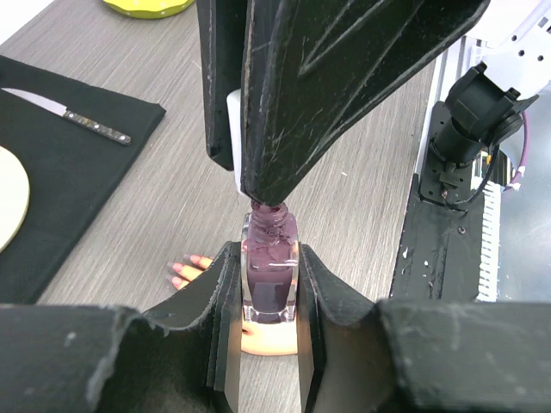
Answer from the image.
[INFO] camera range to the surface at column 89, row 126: 472 millimeters.
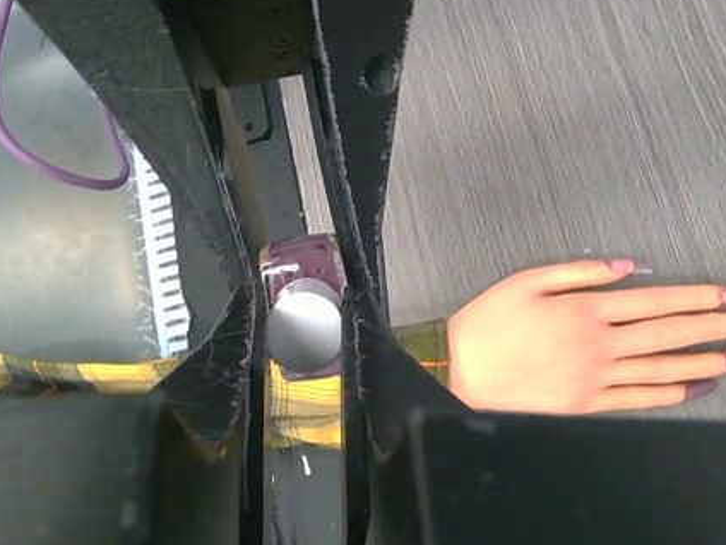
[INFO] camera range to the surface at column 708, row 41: 410 millimeters.
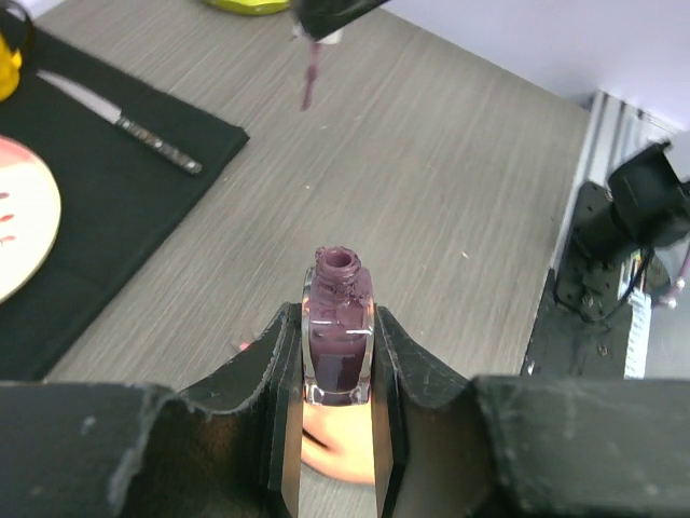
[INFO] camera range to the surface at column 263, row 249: 435 millimeters.
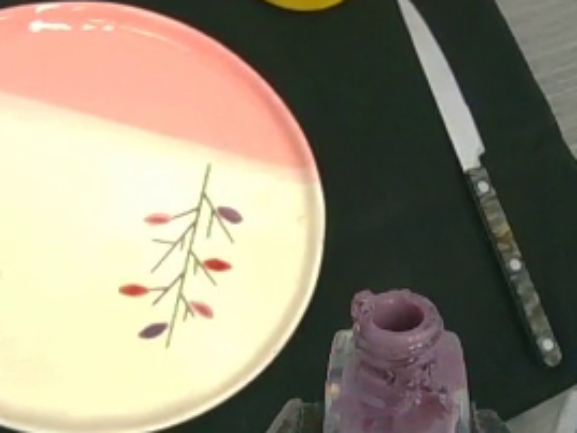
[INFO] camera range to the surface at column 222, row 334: 398 millimeters.
